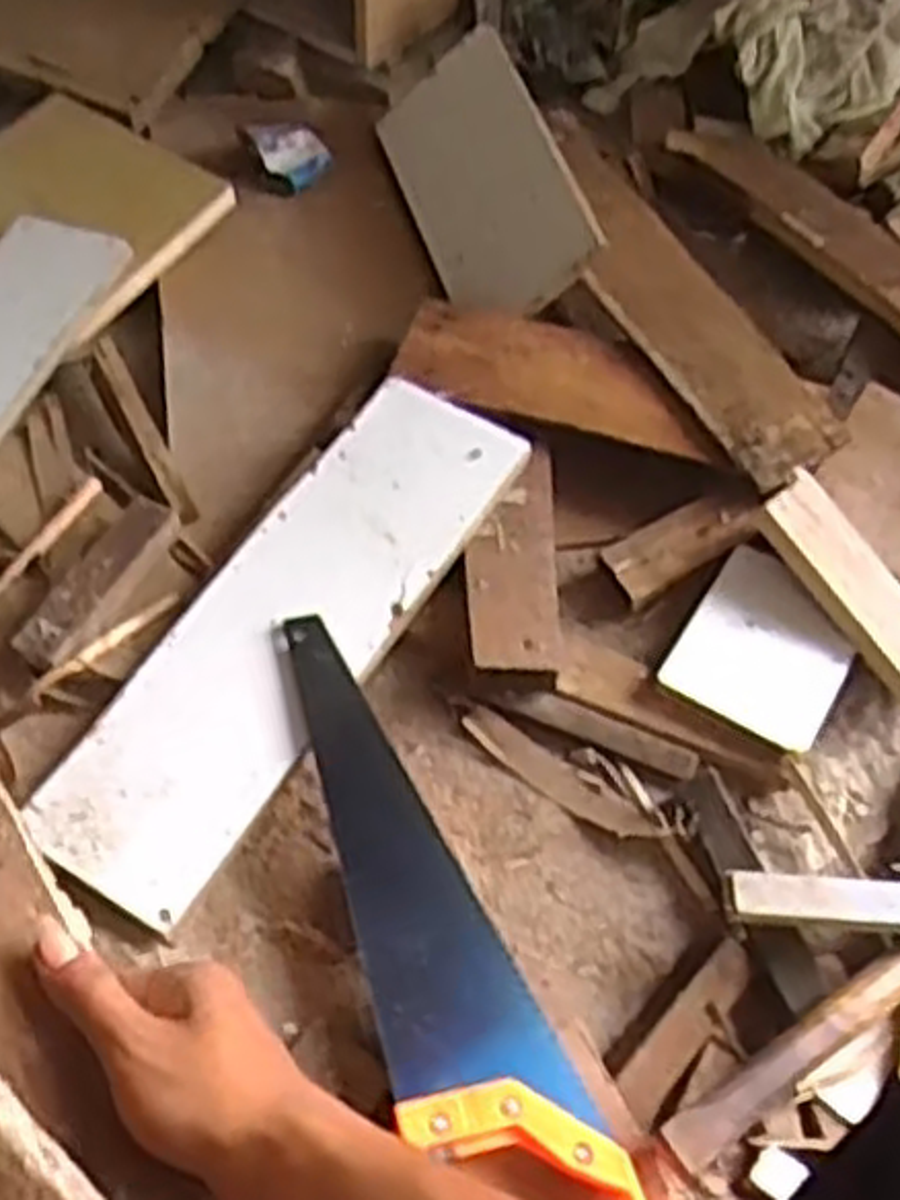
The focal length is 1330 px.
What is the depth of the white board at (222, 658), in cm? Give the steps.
Opposite edges: (453, 405), (85, 887)
Physical size ≈ 39.2 cm
Size in pixels = √((453 − 85)² + (887 − 405)²) = 606 px
Depth = focal length × physical size ÷ size in pixels = 1330 × 39.2 ÷ 606 = 86.0 cm
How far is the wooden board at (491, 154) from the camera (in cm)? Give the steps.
Opposite edges: (426, 75), (544, 307)
Physical size ≈ 21.4 cm
Size in pixels = √((544 − 426)² + (307 − 75)²) = 260 px
Depth = focal length × physical size ÷ size in pixels = 1330 × 21.4 ÷ 260 = 109.5 cm
